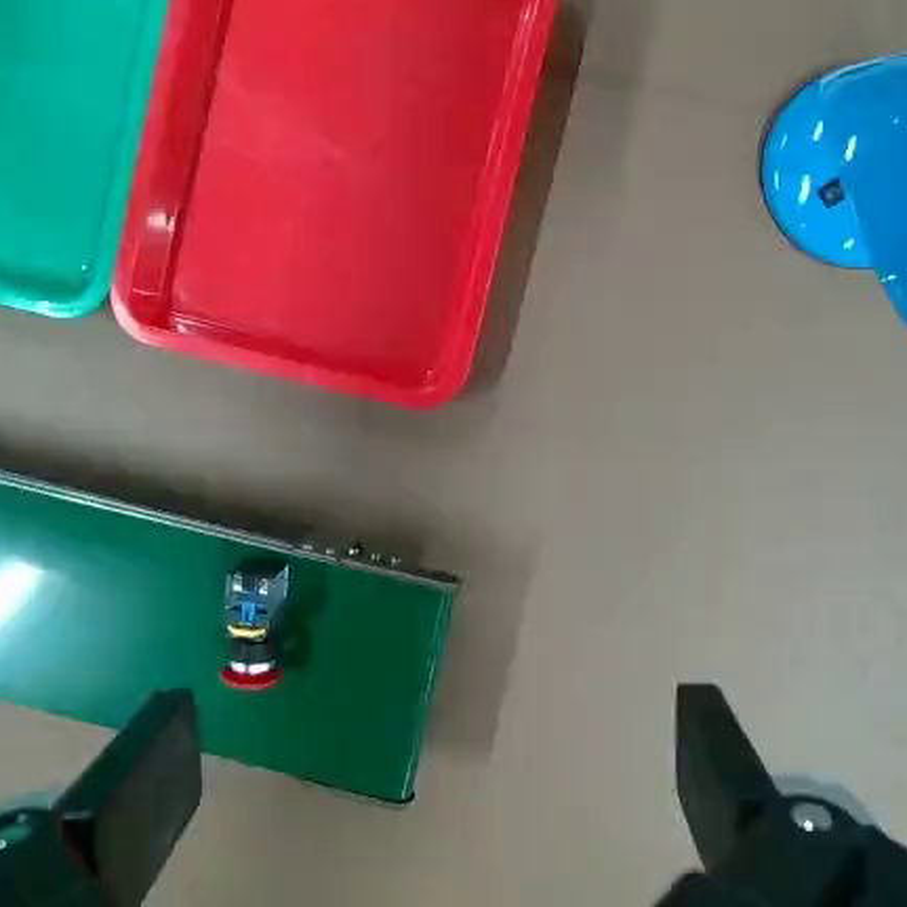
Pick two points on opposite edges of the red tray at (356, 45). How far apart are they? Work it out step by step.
Physical size ≈ 25.7 cm
Edges: (155, 98), (512, 180)
Apparent size = sqrt((512 - 155)^2 + (180 - 98)^2) = 366 px
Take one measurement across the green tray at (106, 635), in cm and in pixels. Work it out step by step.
Physical size ≈ 15.3 cm
Edges: (87, 719), (137, 508)
Apparent size = sqrt((137 - 87)^2 + (719 - 508)^2) = 217 px
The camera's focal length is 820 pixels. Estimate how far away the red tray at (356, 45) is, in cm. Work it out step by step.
Distance from the camera = focal length * physical size / apparent size = 820 * 25.7 / 366 = 57.6 cm
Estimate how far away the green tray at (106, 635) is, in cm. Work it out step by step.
Distance from the camera = focal length * physical size / apparent size = 820 * 15.3 / 217 = 57.8 cm
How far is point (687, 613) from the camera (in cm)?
59.8
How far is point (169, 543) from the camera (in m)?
0.55
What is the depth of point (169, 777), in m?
0.13
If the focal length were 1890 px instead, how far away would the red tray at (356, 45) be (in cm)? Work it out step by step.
Distance from the camera = focal length * physical size / apparent size = 1890 * 25.7 / 366 = 132.7 cm
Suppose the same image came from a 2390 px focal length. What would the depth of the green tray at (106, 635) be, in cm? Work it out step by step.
Distance from the camera = focal length * physical size / apparent size = 2390 * 15.3 / 217 = 168.5 cm
